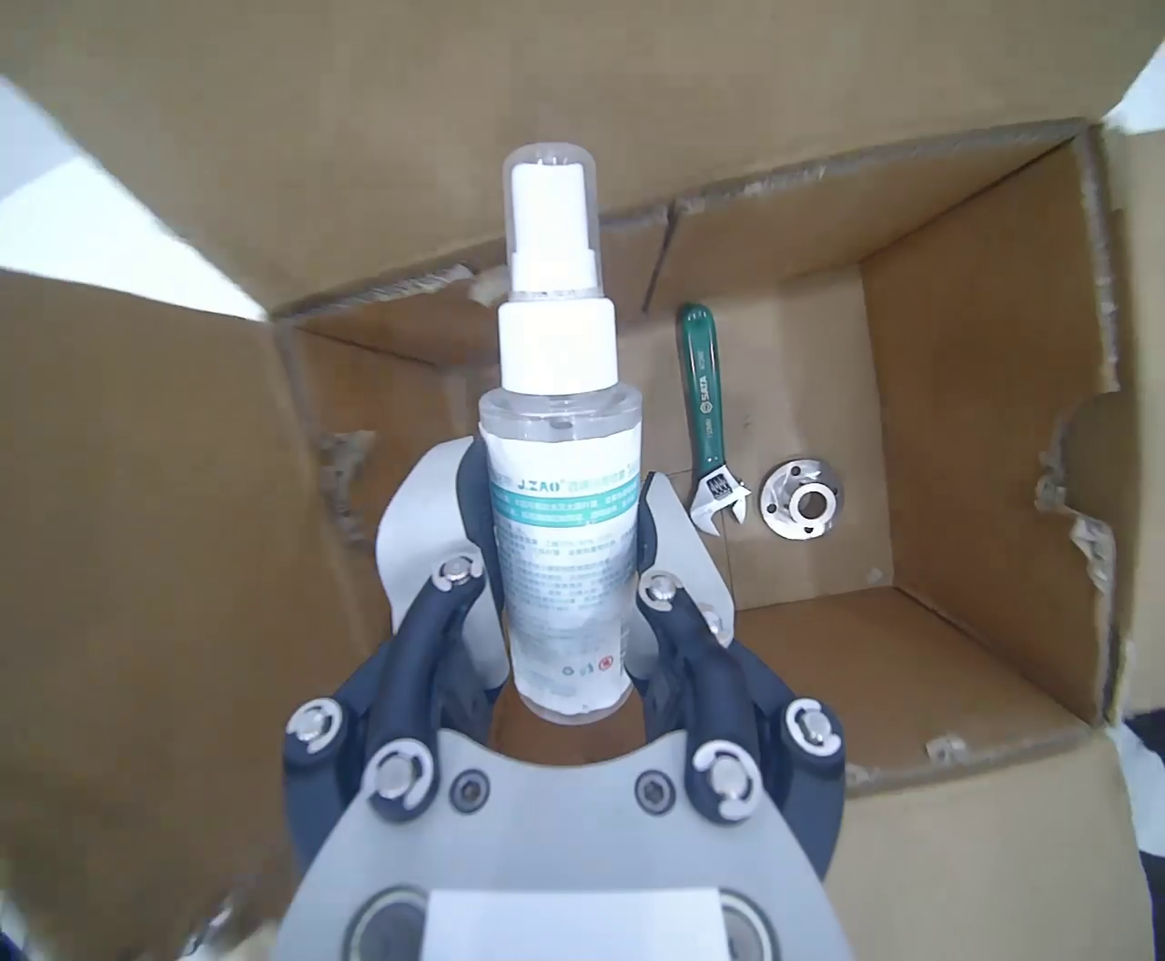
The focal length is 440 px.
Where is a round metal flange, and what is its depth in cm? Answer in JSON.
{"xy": [801, 500], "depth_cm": 29.0}
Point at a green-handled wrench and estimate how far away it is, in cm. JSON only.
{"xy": [707, 409], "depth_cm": 28.5}
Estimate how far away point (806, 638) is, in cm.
27.3
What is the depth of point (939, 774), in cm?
16.4
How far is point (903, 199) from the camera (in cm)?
16.0
